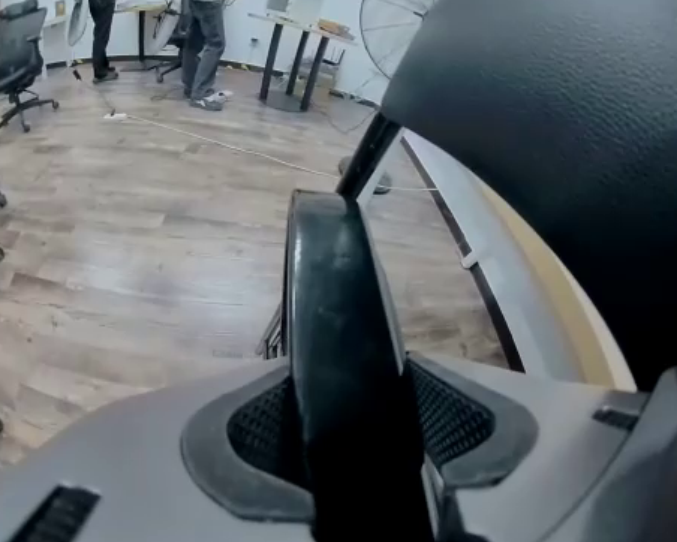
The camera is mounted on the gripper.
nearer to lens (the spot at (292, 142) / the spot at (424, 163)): the spot at (292, 142)
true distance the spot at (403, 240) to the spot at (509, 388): 139.1 cm
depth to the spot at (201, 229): 100.6 cm
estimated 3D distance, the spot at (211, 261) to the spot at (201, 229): 19.9 cm
